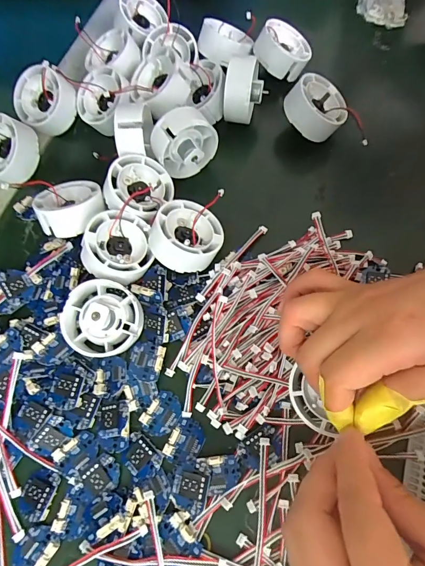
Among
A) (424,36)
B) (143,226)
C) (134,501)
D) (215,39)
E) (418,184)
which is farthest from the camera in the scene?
(418,184)

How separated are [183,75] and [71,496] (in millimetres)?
333

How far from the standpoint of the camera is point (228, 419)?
23.2cm

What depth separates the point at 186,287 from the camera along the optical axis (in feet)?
0.887

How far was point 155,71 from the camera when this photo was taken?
32.0 centimetres

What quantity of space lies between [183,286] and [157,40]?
25.1 cm

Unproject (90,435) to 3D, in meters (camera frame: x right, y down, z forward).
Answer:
(-0.084, 0.105, 0.234)

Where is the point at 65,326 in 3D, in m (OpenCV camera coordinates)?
(-0.104, 0.031, 0.243)

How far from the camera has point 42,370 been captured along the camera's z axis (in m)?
0.244

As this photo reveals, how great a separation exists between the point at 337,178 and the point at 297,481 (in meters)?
0.505

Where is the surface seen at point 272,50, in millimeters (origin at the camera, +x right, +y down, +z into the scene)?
(56, -220, 338)

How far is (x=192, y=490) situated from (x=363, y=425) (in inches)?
4.36

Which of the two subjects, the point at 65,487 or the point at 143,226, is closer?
the point at 65,487

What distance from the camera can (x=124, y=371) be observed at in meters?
0.243

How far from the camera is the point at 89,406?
237mm

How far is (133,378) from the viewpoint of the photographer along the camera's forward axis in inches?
9.48

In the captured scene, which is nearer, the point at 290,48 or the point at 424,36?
the point at 290,48

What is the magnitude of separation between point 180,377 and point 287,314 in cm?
9.6

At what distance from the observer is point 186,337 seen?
0.831 ft

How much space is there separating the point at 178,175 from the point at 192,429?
21.6 cm

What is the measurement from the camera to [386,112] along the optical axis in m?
0.499

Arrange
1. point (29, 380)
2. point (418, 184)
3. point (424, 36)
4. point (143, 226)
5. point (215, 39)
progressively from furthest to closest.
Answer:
point (418, 184)
point (424, 36)
point (215, 39)
point (143, 226)
point (29, 380)

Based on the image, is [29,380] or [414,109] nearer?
[29,380]
